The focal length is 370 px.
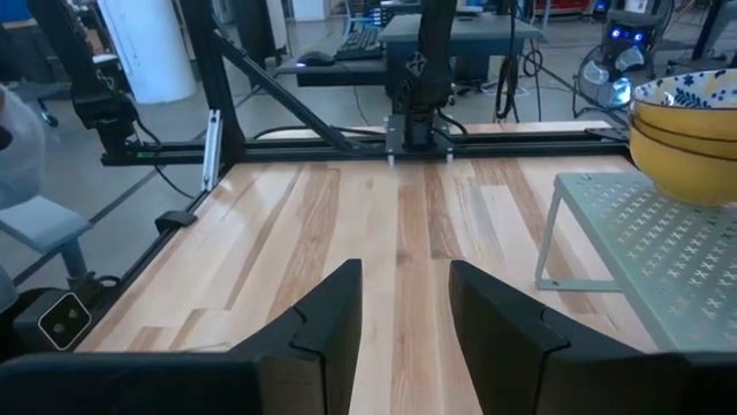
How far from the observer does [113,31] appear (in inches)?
130.67

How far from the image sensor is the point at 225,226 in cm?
54.7

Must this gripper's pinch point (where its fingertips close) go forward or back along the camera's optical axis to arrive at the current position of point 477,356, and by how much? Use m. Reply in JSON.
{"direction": "back", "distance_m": 0.024}

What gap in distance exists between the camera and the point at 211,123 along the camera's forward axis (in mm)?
675

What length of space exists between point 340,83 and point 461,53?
1.281ft

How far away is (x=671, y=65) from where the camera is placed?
138.89 inches

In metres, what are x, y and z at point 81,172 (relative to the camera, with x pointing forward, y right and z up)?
(2.512, -1.963, 0.261)

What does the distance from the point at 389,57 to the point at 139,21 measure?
3262 mm

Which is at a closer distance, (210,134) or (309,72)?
(210,134)

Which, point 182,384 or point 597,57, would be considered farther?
point 597,57

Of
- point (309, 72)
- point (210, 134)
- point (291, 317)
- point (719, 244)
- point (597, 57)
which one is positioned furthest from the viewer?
point (597, 57)

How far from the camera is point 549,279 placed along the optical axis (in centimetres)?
41.4

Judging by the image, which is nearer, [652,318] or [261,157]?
[652,318]

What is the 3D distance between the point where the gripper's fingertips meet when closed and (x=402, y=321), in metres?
0.29

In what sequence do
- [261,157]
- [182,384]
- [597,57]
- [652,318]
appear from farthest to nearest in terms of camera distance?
[597,57], [261,157], [652,318], [182,384]

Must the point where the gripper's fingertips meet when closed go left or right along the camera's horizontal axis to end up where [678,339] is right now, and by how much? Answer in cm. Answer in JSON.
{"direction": "right", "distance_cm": 14.5}

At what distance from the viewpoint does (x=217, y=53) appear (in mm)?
632

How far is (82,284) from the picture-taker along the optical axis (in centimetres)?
39.4

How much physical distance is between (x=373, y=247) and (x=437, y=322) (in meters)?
0.14

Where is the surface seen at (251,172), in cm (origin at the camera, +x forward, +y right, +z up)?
(69.7, -22.2, 7.2)

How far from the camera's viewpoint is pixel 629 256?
0.24m

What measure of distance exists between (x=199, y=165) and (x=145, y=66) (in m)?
3.47

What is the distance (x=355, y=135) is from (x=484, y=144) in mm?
266

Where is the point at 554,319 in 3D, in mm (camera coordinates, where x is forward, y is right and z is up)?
(69, 34, -20)

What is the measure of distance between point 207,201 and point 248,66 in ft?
0.79

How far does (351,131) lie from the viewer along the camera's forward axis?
80.8 cm

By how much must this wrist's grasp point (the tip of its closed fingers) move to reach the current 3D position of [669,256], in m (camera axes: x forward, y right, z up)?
(0.130, 0.183, -0.011)
